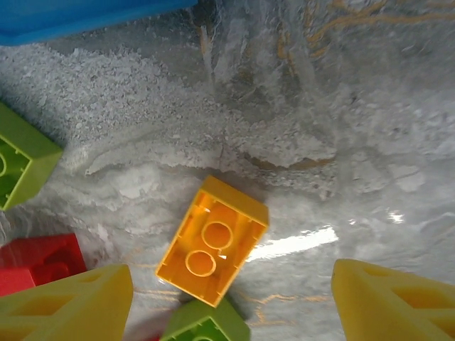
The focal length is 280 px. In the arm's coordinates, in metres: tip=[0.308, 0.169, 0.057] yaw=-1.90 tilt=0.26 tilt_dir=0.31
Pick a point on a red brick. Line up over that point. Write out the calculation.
Red brick: at (39, 259)
Where the gripper would land: (240, 240)
Offset right in the image ≈ -0.092 m
Offset up in the image ≈ -0.012 m
Image right, in the arm's axes = (cos(yaw), sin(yaw)) = (cos(-1.90), sin(-1.90)) = (-0.323, -0.946)
Image up, in the arm's axes = (-sin(yaw), cos(yaw)) = (0.946, -0.323)
Move = offset right · image right + offset up · image up = -0.092 · (-0.323, -0.946) + (-0.012) · (0.946, -0.323) = (0.018, 0.091) m
New position = tip + move = (0.308, 0.169) + (0.018, 0.091) = (0.326, 0.260) m
Distance to move = √(0.018² + 0.091²) = 0.093 m
Lined up already (within 0.02 m)? 0.093 ≥ 0.02, so no
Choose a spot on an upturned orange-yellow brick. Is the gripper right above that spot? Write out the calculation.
Upturned orange-yellow brick: at (213, 237)
Where the gripper would land: (240, 240)
Offset right in the image ≈ -0.011 m
Offset up in the image ≈ 0.001 m
Image right, in the arm's axes = (cos(yaw), sin(yaw)) = (cos(-1.90), sin(-1.90)) = (-0.323, -0.946)
Image up, in the arm's axes = (-sin(yaw), cos(yaw)) = (0.946, -0.323)
Move = offset right · image right + offset up · image up = -0.011 · (-0.323, -0.946) + 0.001 · (0.946, -0.323) = (0.004, 0.010) m
New position = tip + move = (0.308, 0.169) + (0.004, 0.010) = (0.312, 0.179) m
Distance to move = √(0.004² + 0.010²) = 0.011 m
Lined up (within 0.02 m)? 0.011 < 0.02, so yes
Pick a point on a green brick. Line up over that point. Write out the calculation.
Green brick: at (18, 160)
Where the gripper would land: (240, 240)
Offset right in the image ≈ -0.097 m
Offset up in the image ≈ 0.033 m
Image right, in the arm's axes = (cos(yaw), sin(yaw)) = (cos(-1.90), sin(-1.90)) = (-0.323, -0.946)
Image up, in the arm's axes = (-sin(yaw), cos(yaw)) = (0.946, -0.323)
Move = offset right · image right + offset up · image up = -0.097 · (-0.323, -0.946) + 0.033 · (0.946, -0.323) = (0.063, 0.081) m
New position = tip + move = (0.308, 0.169) + (0.063, 0.081) = (0.371, 0.250) m
Distance to move = √(0.063² + 0.081²) = 0.103 m
Lined up already (within 0.02 m)? 0.103 ≥ 0.02, so no
